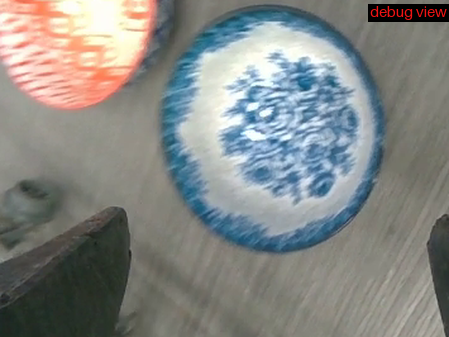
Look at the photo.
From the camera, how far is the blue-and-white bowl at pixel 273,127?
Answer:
0.312 m.
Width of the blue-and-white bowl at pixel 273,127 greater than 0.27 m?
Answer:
No.
